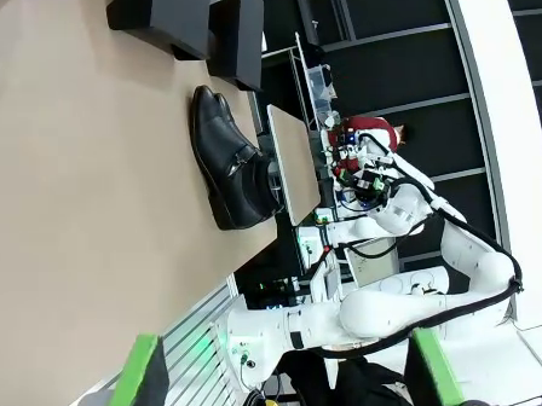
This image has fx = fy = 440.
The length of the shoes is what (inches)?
10.4

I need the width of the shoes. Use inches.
4.3

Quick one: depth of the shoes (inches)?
29.7

